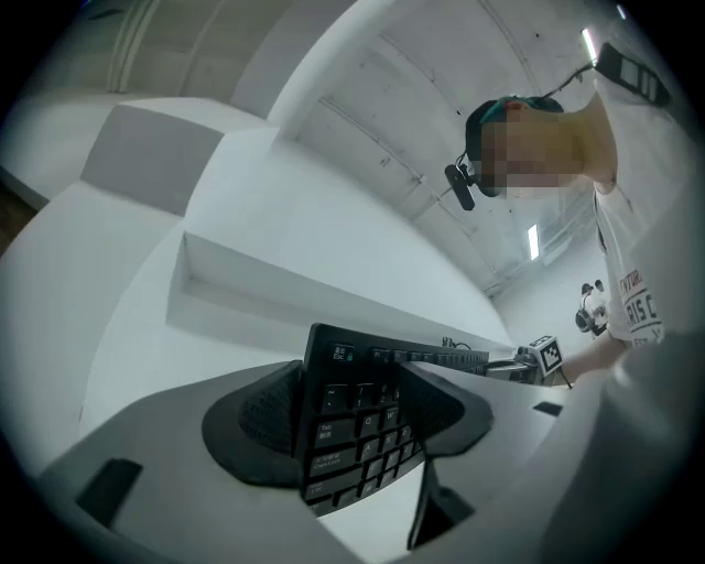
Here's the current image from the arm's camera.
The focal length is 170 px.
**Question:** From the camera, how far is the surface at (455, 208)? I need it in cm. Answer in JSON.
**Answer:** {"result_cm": 200.8}

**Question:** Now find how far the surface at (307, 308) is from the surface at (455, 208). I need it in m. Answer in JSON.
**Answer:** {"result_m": 2.426}

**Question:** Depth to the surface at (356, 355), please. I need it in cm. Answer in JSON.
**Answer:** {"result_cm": 8.7}

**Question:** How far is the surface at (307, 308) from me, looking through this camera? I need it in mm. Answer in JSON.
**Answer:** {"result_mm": 529}

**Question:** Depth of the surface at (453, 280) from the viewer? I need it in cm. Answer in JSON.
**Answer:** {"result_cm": 158.1}

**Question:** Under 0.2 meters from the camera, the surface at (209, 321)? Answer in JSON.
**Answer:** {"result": false}

